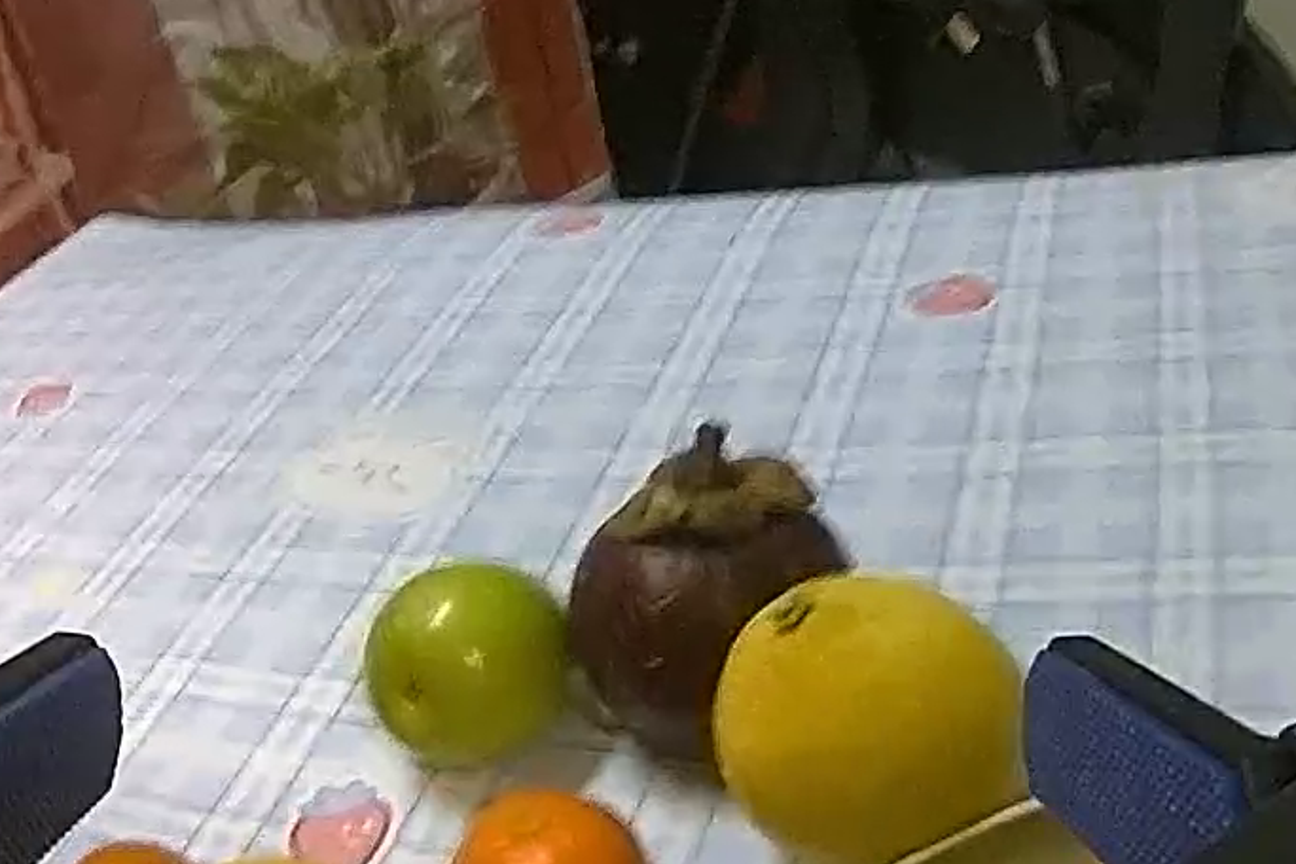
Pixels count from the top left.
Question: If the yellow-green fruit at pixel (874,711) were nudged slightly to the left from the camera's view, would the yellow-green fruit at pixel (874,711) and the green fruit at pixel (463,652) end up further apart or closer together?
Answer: Closer together.

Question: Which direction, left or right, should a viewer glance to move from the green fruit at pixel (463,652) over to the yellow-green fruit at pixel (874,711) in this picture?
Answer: Right.

